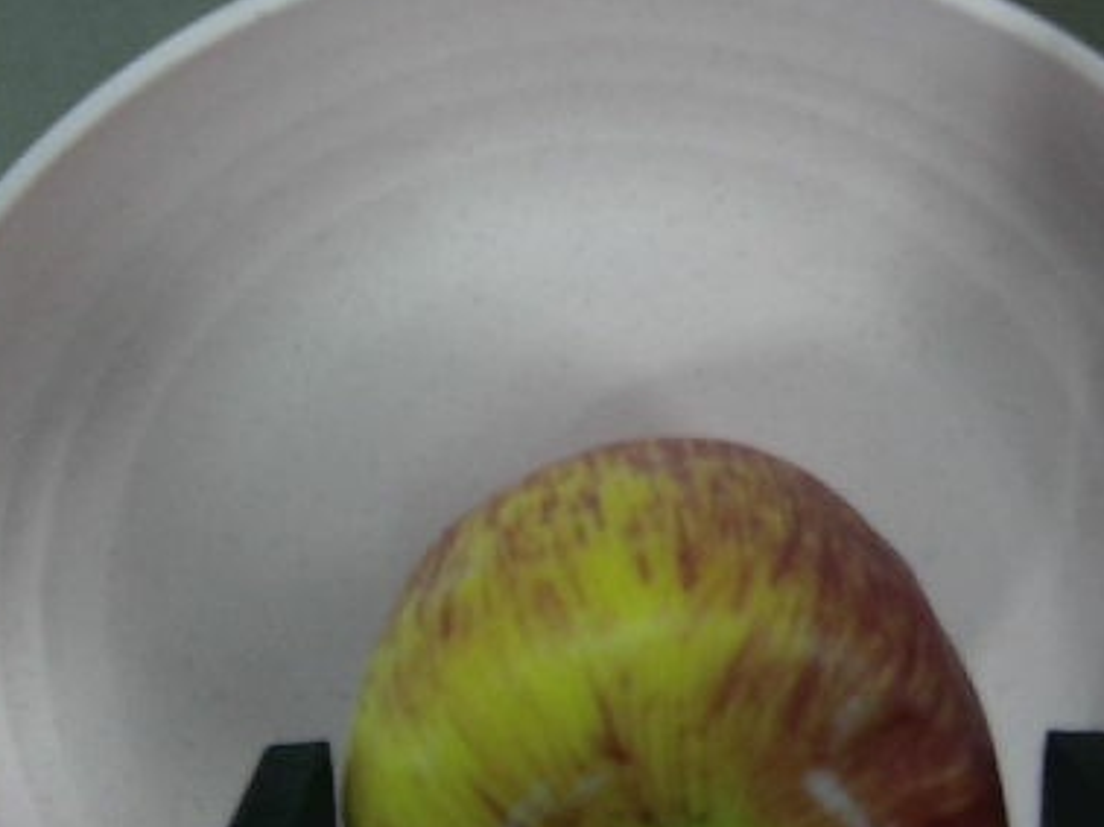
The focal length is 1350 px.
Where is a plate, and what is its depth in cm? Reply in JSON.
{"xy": [492, 197], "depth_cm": 17.4}
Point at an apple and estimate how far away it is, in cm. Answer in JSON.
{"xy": [673, 752], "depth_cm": 11.6}
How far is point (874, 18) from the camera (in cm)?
15.3
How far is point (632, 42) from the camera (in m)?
0.160
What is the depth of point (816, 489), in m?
0.152
